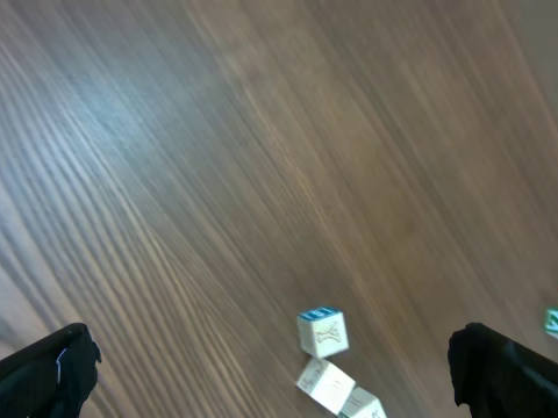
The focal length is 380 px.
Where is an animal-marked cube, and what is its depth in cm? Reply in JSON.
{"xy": [322, 334], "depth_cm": 29.9}
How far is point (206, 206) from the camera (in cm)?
30.3
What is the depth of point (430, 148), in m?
0.402
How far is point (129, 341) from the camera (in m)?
0.272
